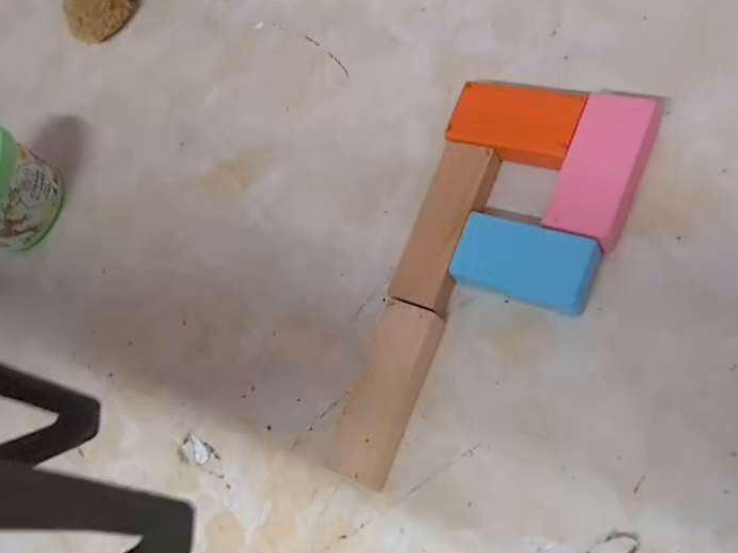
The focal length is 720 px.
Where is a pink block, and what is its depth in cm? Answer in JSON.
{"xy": [615, 126], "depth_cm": 30.3}
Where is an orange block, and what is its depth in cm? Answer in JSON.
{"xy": [508, 118], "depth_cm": 32.9}
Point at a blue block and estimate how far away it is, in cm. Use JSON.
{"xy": [523, 260], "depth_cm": 30.3}
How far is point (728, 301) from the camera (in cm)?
27.4
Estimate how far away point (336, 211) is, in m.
0.38
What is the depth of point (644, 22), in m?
0.33
